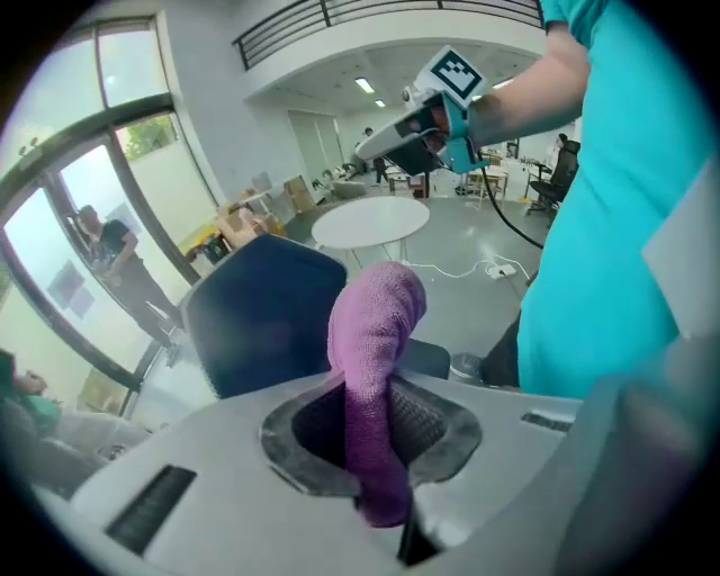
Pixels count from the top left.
> I want to know how far the spot at <377, 430> is from the camera. [millimetres] A rough figure will do.
approx. 69 millimeters
> What's the distance from my viewpoint to the spot at <242, 369> in millimetres? A rough figure will do.
approx. 274 millimeters
> The spot at <347, 234> is how far from the camera in millimetres? A rough figure will do.
approx. 611 millimeters
> Is the distance from the camera to the spot at <281, 147> smaller than the distance from the camera to the spot at <304, 278>? Yes or no?
no
